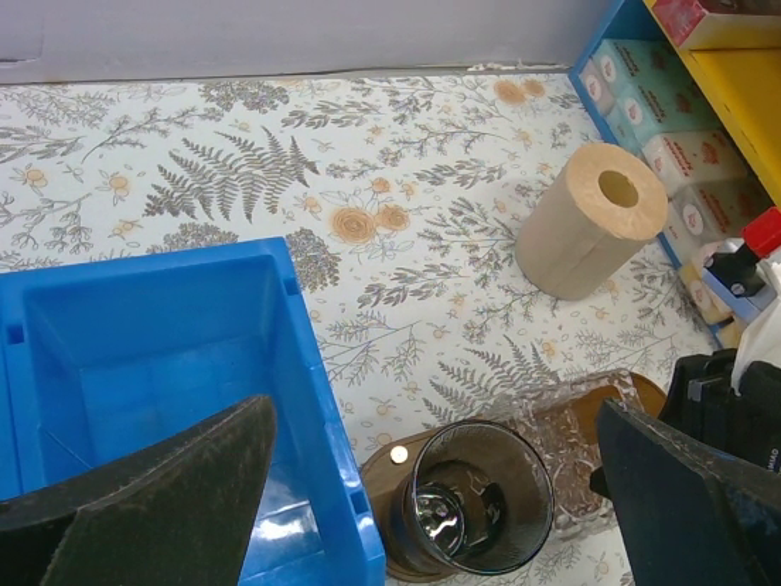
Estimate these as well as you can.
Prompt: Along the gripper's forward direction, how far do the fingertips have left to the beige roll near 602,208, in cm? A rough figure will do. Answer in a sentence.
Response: Moving straight along its axis, the tool tip reaches the level of the beige roll near 602,208 after 30 cm.

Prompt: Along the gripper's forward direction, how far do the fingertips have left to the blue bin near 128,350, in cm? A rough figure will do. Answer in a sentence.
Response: Moving straight along its axis, the tool tip reaches the level of the blue bin near 128,350 after 16 cm.

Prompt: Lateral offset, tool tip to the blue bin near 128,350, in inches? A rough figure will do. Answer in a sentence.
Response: The horizontal offset in the image from the tool tip to the blue bin near 128,350 is 8 in to the left.

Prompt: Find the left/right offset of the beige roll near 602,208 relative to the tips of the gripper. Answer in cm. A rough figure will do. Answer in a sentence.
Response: The lateral offset of the beige roll near 602,208 from the gripper fingertips is 13 cm to the right.

